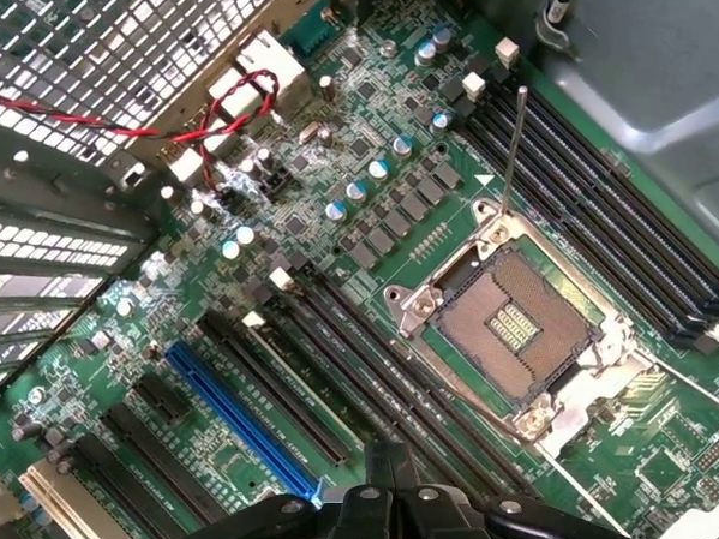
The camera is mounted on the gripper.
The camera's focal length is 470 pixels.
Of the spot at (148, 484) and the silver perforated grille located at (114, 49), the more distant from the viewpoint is the spot at (148, 484).
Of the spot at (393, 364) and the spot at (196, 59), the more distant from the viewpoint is the spot at (393, 364).
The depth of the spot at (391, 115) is 21.8 centimetres.
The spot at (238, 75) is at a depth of 19.3 centimetres.
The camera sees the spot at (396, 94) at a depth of 21.9 centimetres.
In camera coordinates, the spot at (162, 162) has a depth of 20.8 centimetres.
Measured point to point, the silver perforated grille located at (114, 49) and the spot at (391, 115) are 11.7 centimetres apart.
